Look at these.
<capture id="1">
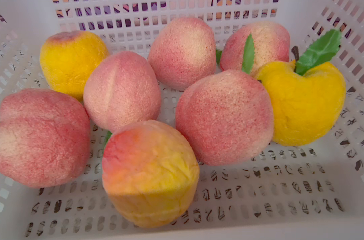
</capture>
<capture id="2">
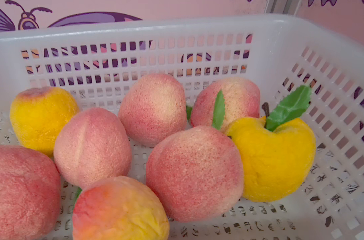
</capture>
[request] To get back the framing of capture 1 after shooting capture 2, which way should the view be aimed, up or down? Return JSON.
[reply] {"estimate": "down"}
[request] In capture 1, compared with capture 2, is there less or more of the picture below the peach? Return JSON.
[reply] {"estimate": "more"}
